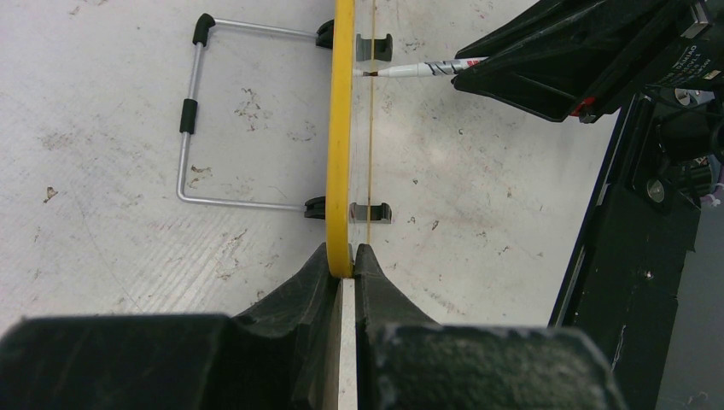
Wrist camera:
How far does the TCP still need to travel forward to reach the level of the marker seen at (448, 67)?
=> about 159 millimetres
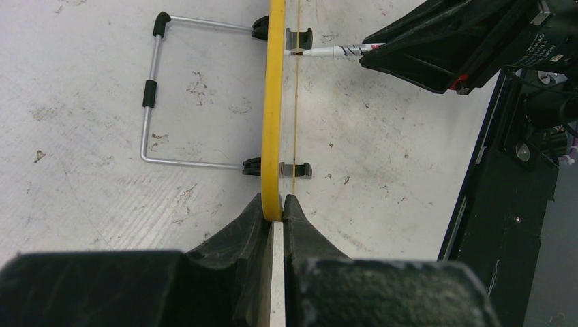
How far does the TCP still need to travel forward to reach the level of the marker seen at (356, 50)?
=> about 172 millimetres
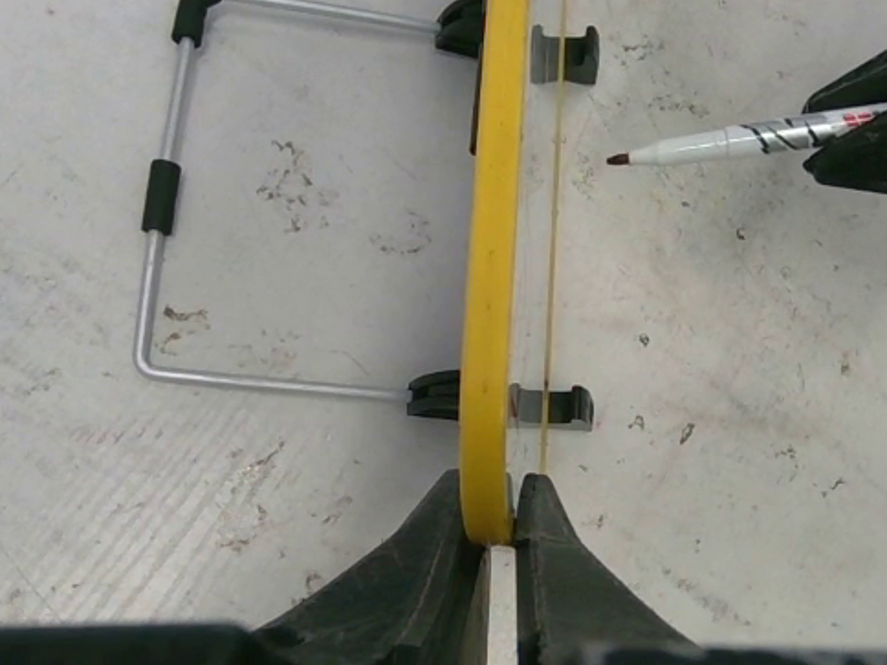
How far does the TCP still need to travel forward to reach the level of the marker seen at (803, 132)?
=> about 126 millimetres
